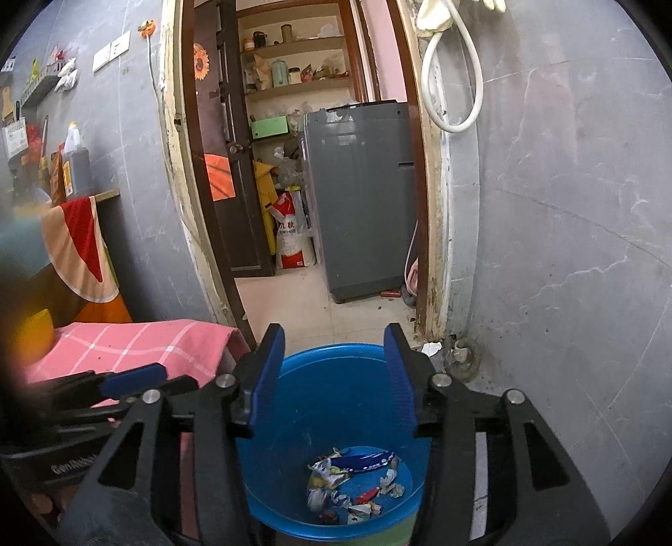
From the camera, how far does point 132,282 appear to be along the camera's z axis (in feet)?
2.199

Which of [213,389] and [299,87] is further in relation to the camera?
[299,87]

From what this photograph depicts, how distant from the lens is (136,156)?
0.524 m

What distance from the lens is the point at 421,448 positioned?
30.7 centimetres

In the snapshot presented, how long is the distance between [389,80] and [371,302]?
48.94 inches

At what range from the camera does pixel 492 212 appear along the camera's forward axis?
1.932 feet

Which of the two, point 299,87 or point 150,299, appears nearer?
point 150,299

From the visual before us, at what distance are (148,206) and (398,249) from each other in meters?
0.975

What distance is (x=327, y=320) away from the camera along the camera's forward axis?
110.4 cm

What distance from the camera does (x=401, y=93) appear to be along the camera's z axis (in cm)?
106.2

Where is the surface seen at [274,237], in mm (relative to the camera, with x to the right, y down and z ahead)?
(-362, -190, 1618)

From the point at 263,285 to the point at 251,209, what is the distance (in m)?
0.449

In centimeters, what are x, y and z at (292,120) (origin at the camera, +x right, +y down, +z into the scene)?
(-26.5, -101.0, 155.2)

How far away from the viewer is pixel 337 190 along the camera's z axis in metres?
0.978

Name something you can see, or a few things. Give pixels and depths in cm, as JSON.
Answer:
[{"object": "wrappers", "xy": [353, 483], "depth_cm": 34.2}]

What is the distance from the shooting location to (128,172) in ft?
1.763

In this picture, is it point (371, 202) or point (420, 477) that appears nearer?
point (420, 477)

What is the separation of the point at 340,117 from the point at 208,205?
583mm
